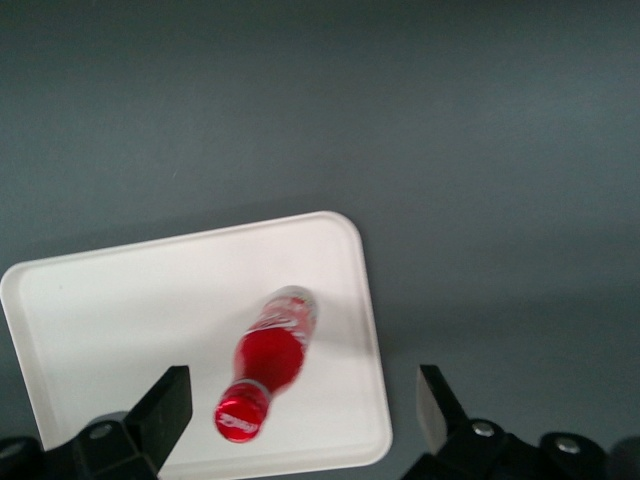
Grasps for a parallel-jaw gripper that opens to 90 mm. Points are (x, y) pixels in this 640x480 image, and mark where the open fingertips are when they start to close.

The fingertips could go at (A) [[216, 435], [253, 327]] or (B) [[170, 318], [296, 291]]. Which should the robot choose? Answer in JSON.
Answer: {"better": "A", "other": "misses"}

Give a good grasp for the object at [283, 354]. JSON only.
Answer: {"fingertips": [[191, 392], [314, 368]]}

